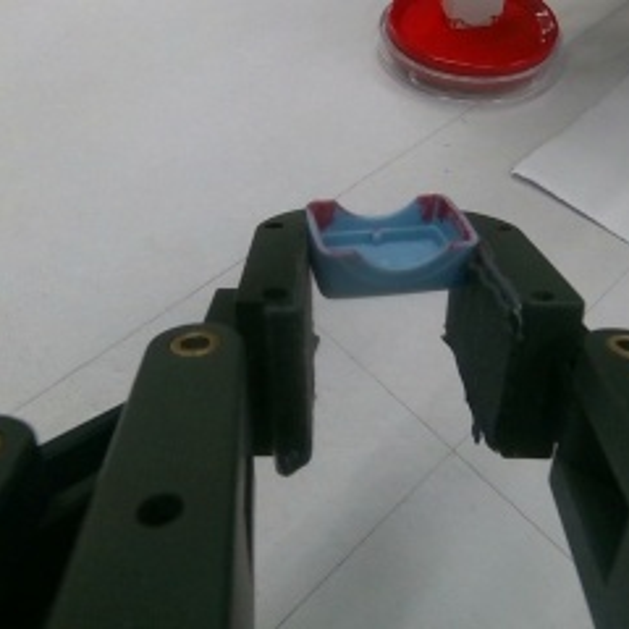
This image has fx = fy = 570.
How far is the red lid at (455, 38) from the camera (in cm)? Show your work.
Real size: about 7.2 cm
Endpoints: (391, 38), (556, 38)
Size in the image = 556 - 391 = 165 px
Distance = focal length * real size / size in the image = 570 * 7.2 / 165 = 24.9 cm
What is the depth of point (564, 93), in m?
0.24
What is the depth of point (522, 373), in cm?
8.3
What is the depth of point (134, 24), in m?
0.27
